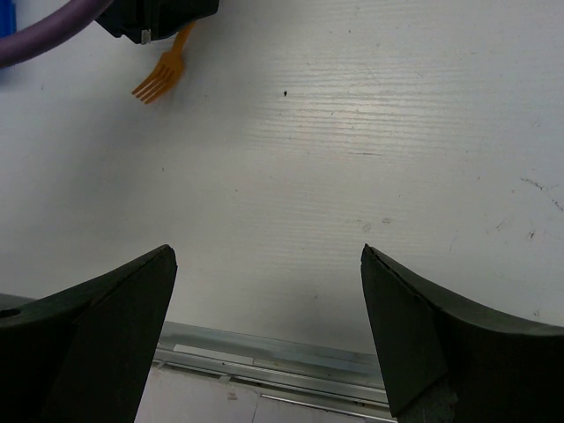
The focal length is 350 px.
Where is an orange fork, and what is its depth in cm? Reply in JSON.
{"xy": [163, 78], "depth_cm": 28.8}
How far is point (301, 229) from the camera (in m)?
0.273
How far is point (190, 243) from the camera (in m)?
0.295
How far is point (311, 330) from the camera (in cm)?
27.8
